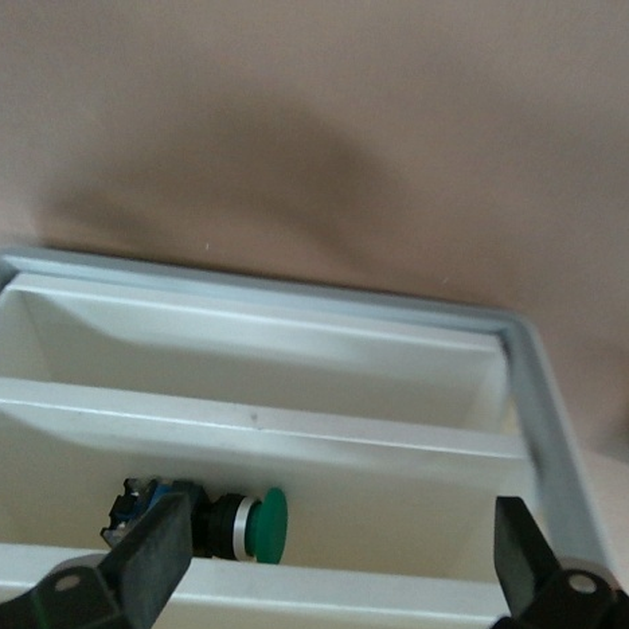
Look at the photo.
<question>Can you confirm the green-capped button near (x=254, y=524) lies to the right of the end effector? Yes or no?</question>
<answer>No</answer>
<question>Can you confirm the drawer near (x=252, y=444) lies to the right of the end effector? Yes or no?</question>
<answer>No</answer>
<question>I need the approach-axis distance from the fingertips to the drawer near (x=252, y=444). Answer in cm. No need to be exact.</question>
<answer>Estimated 6 centimeters.</answer>
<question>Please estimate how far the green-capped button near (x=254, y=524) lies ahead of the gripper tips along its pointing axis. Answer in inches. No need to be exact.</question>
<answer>3 inches along the approach axis.</answer>
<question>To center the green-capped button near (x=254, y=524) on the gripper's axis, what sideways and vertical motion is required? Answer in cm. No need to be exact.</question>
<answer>Go 4 centimeters left and 3 centimeters down.</answer>
